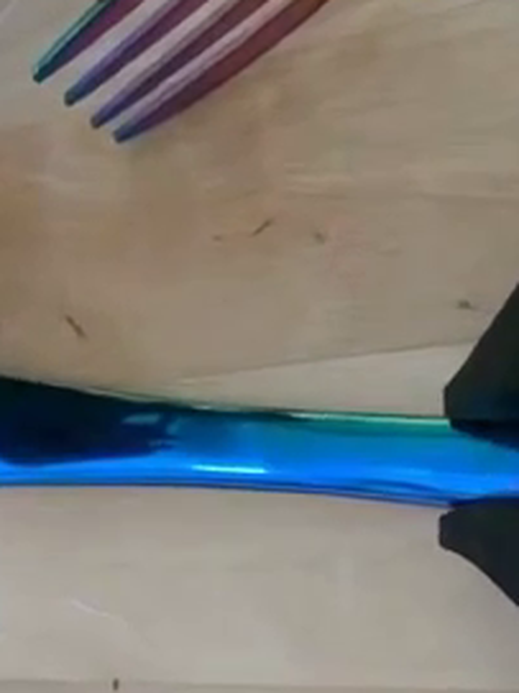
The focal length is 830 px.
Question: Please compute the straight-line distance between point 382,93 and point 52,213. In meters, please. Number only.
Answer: 0.057

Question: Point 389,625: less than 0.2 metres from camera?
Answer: Yep.

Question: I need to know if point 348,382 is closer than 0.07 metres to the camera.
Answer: Nope.

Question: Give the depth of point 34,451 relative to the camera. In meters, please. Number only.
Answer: 0.137

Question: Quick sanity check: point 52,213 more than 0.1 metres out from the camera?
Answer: Yep.

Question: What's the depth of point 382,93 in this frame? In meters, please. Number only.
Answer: 0.126

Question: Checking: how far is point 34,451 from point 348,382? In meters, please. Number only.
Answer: 0.054

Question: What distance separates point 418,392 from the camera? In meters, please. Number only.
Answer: 0.113

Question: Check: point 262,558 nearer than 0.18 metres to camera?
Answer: Yep.

